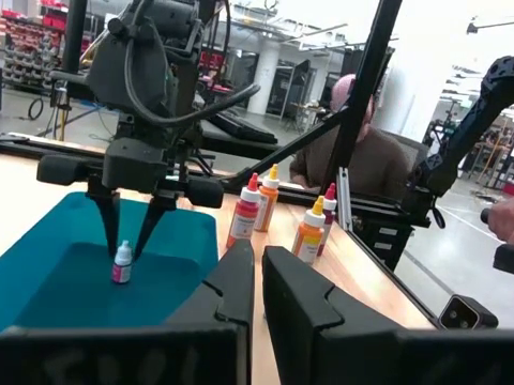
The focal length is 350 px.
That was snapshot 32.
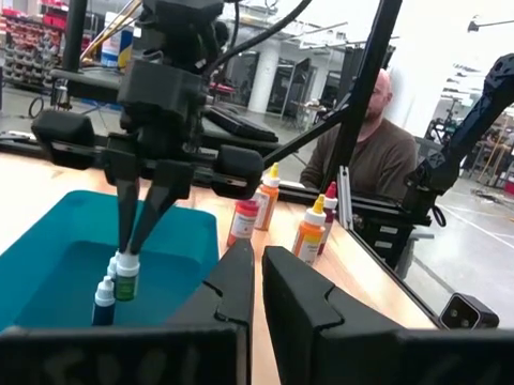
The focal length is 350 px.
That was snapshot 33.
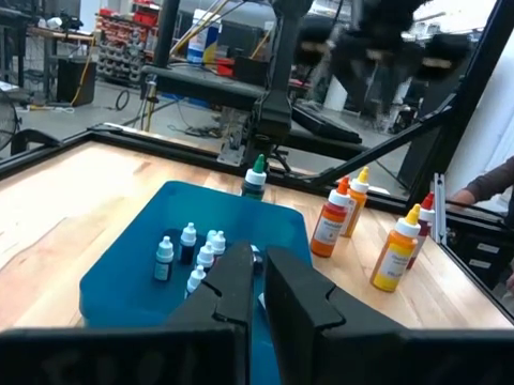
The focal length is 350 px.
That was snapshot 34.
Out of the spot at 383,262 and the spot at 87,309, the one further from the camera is the spot at 383,262.
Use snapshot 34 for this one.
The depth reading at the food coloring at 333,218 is 1.7 feet.
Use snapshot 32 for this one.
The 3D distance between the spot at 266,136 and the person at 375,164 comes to 1.3 feet.
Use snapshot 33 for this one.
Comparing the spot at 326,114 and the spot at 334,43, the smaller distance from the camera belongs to the spot at 326,114.
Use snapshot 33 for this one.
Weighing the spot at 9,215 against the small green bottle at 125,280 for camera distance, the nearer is the small green bottle at 125,280.
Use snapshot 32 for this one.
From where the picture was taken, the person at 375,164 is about 3.9 feet away.
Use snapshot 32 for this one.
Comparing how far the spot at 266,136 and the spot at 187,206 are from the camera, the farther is the spot at 266,136.
